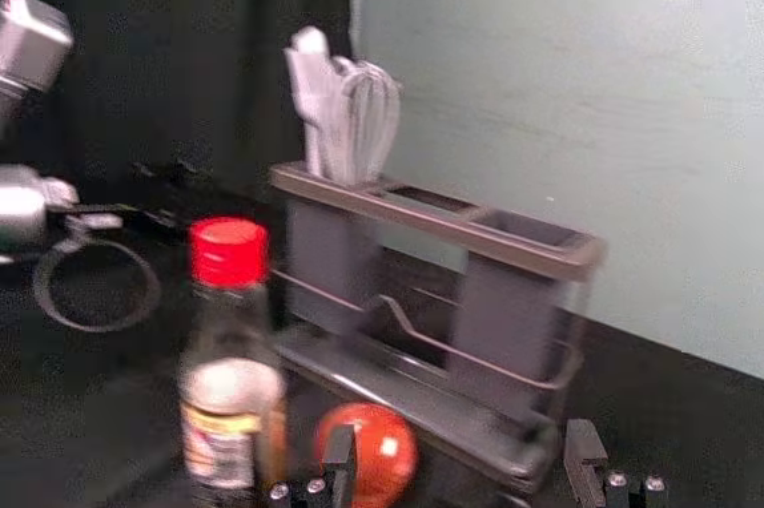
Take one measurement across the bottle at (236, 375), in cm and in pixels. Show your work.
True size ≈ 4.8 cm
Opposite edges: (180, 375), (282, 375)
Size in pixels = 282 − 180 = 102 px
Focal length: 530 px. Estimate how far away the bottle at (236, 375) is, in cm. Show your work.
Distance from the camera = focal length × true size ÷ size in pixels = 530 × 4.8 ÷ 102 = 24.9 cm
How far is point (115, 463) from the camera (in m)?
0.320
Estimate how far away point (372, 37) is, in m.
0.969
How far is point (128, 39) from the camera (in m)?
0.768
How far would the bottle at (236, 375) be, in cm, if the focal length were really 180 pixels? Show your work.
Distance from the camera = focal length × true size ÷ size in pixels = 180 × 4.8 ÷ 102 = 8.5 cm
